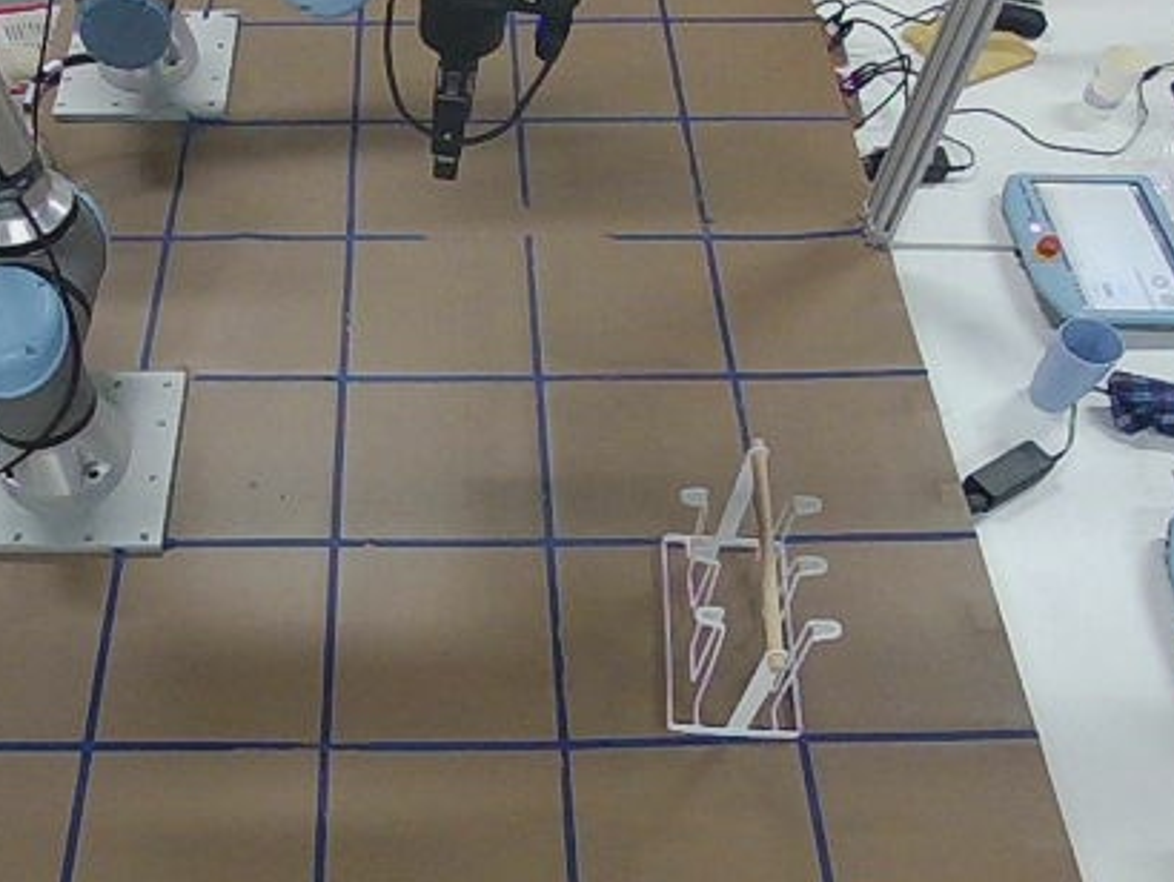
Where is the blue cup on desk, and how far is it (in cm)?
(1086, 347), 131.2 cm
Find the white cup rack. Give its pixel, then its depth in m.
(737, 645), 1.108 m
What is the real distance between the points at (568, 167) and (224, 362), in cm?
57.3
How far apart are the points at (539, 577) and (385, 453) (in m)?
0.243
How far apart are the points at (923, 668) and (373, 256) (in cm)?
84.5
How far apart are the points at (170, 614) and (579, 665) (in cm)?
44.1
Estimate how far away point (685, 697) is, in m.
1.077
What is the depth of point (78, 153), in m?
1.492
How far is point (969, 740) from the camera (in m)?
1.058
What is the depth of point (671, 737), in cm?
106.1
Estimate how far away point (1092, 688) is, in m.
1.168
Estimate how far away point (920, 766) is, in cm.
104.4
